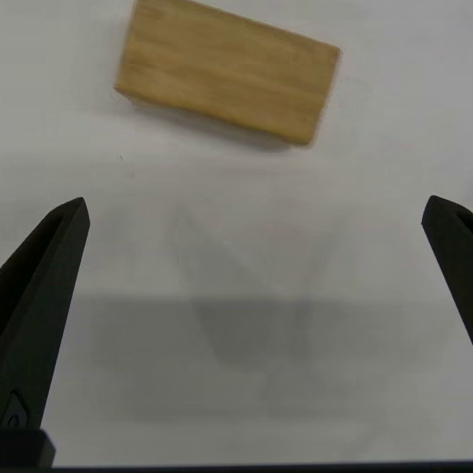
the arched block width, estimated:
3 cm.
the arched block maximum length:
6 cm.
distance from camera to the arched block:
12 cm.
